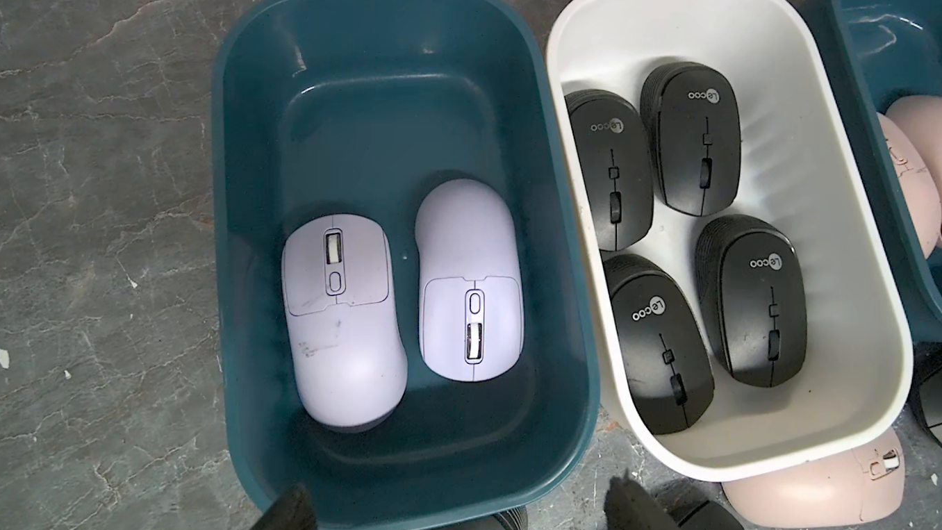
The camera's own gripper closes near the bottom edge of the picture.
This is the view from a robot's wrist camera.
hand-frame displacement to the white box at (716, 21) - Right 159 mm, up 78 mm, forward 261 mm
